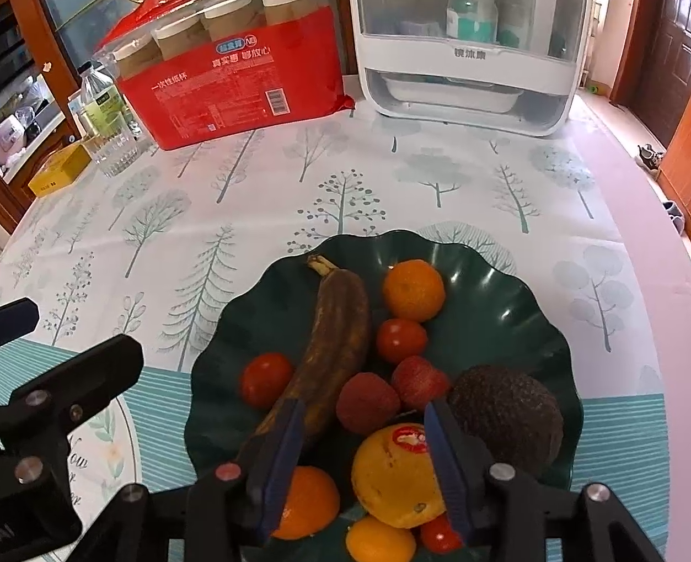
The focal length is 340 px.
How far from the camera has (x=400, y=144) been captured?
34.5cm

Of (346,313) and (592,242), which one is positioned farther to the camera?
(592,242)

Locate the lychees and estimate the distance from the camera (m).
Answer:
(367,402), 0.159 m

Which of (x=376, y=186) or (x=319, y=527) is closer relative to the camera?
(x=319, y=527)

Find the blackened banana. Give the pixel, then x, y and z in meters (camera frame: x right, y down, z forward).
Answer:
[332,351], at (-0.007, 0.038, 0.179)

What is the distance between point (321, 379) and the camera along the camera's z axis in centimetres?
17.2

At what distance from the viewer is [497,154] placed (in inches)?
12.68

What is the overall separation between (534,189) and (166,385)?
0.371 meters

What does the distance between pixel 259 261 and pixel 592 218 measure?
0.314m

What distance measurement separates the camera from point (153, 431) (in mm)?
205

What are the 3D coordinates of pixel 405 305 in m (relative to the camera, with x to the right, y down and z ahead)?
(0.036, 0.015, 0.200)

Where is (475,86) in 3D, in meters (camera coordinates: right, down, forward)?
(0.138, -0.219, 0.308)

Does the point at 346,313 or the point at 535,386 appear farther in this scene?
the point at 346,313

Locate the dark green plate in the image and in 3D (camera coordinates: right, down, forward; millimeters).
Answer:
(521, 298), at (114, 9, 198)

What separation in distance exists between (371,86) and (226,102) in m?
0.180

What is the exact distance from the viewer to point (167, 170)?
1.309 feet

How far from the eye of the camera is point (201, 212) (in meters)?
0.329

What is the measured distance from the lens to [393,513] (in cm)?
12.3

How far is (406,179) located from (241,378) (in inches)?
9.03

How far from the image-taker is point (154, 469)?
0.188 meters
